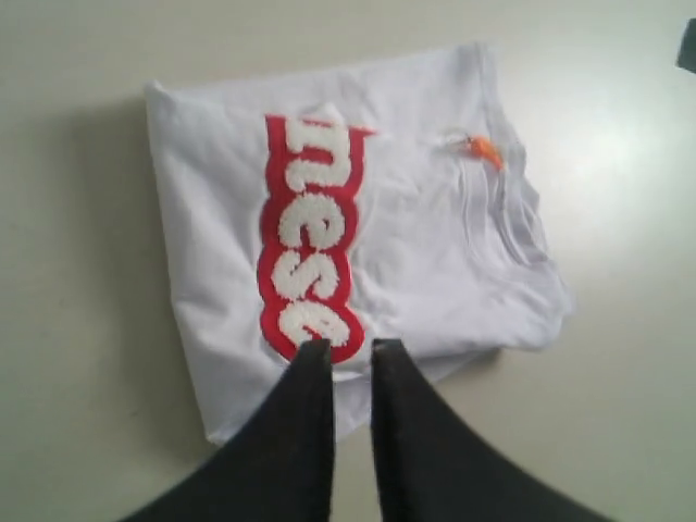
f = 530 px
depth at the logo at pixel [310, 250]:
355 millimetres
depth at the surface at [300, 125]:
346 millimetres
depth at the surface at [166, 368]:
324 millimetres
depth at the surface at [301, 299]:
352 millimetres
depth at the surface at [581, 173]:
529 millimetres
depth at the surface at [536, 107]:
514 millimetres
